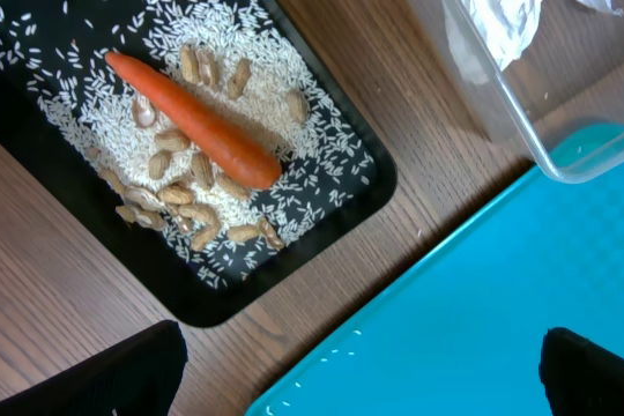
### Need depth of the black tray at pixel (202, 305) from the camera. In cm, please. A rough figure will do. Number only.
28

### Along the gripper's pointing direction, would the carrot at pixel (228, 145) lie beyond a 40 cm advance? (yes/no)
no

### 30 cm forward along the gripper axis — would that still leave it short of the teal tray at pixel (592, 258)? (yes/no)
no

### What translation, sideways and vertical only, points the jaws at the carrot at pixel (228, 145) (cm)? A rough figure will do. Number only. Count right and down as positive.
-9, +0

### what's the side-to-side gap from the fingers to the black tray at pixel (202, 305)
In cm, please. A rough figure will do. Number only. Count right as positive.
-12

